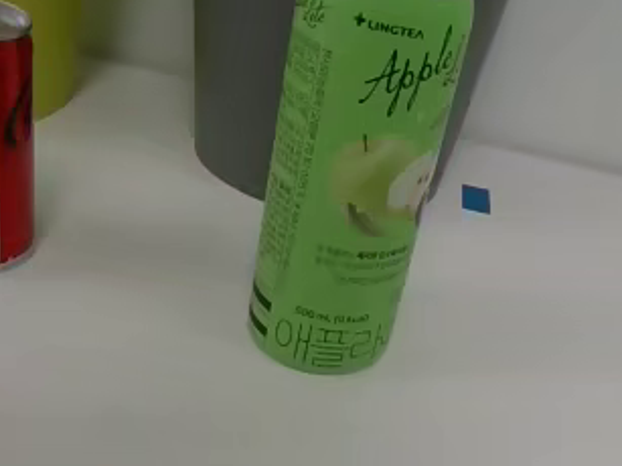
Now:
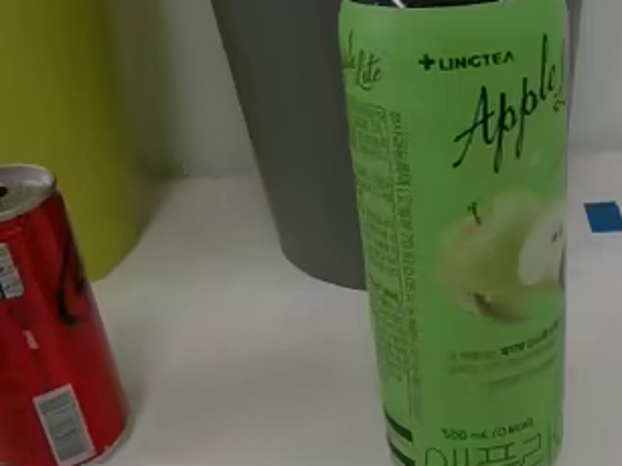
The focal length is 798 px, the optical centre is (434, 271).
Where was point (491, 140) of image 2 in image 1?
[391, 91]
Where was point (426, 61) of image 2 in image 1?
[359, 19]
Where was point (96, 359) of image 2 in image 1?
[22, 182]
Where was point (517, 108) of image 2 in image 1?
[416, 73]
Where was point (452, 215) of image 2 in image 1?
[348, 138]
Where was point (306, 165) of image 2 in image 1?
[240, 78]
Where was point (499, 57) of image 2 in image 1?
[412, 32]
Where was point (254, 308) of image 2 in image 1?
[160, 188]
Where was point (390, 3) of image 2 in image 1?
out of view
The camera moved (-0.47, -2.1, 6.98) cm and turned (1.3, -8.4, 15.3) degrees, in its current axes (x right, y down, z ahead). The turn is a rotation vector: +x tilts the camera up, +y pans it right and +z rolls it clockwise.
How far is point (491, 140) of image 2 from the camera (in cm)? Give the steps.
Same point in image 1: (391, 91)
Lens distortion: small
Corrected for the turn = (391, 91) rotated by (-1.3, 8.4, -15.3) degrees = (463, 112)
Disparity in x = 463 - 491 = -28 px
Pixels from centre = 463 - 434 = 29 px
Depth = (focal length * move right - pixels from centre * move ahead) / disparity = (798 * (-0.47) - 29 * 6.98) / (-28) = (-375.06 - 202.42) / (-28) = -577.48 / (-28) = 20.6 cm
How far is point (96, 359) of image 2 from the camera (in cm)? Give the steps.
Same point in image 1: (22, 182)
Lens distortion: small
Corrected for the turn = (22, 182) rotated by (-1.3, 8.4, -15.3) degrees = (154, 295)
Disparity in y = 295 - 359 = -64 px
Pixels from centre = 295 - 271 = 24 px
Depth = (focal length * move down - pixels from centre * move ahead) / disparity = (798 * (-2.1) - 24 * 6.98) / (-64) = (-1675.8 - 167.52) / (-64) = -1843.32 / (-64) = 28.8 cm
